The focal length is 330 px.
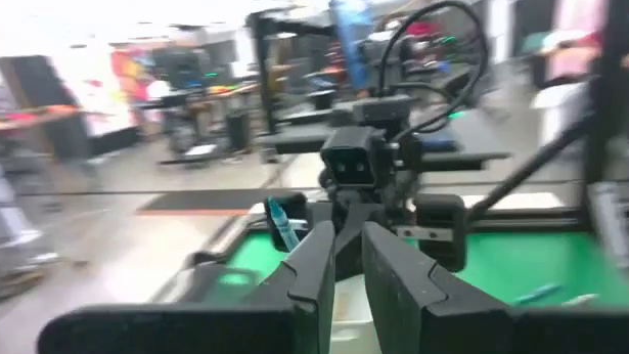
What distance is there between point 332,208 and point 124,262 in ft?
8.749

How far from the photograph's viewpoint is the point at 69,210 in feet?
11.807

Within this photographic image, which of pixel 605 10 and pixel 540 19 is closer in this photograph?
pixel 605 10

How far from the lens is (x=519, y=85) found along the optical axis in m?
4.207

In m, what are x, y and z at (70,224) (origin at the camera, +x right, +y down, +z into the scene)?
(-2.396, 0.466, 3.248)

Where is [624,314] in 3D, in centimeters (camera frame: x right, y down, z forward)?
(3.3, 1.5, 3.4)

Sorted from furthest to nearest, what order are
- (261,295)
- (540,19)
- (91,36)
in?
(91,36), (540,19), (261,295)

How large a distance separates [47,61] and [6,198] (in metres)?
2.671

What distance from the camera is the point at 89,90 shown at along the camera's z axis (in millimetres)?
5050

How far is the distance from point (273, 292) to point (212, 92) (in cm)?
492.1

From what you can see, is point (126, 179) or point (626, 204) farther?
point (126, 179)

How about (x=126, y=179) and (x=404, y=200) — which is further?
(x=126, y=179)

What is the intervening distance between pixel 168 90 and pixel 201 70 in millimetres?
511

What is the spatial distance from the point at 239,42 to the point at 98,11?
2.111 m

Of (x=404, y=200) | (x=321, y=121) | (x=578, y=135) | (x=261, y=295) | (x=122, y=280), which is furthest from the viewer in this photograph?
(x=122, y=280)

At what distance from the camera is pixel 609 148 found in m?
0.572

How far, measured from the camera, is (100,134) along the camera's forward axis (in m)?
5.156

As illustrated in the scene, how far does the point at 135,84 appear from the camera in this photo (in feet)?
17.894

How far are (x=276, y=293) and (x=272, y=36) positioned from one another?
44.70 inches

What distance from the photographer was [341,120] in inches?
45.26

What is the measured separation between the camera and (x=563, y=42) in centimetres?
272.2

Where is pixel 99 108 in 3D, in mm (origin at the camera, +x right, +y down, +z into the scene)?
(-3330, -1056, 5144)

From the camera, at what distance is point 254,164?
4151 mm
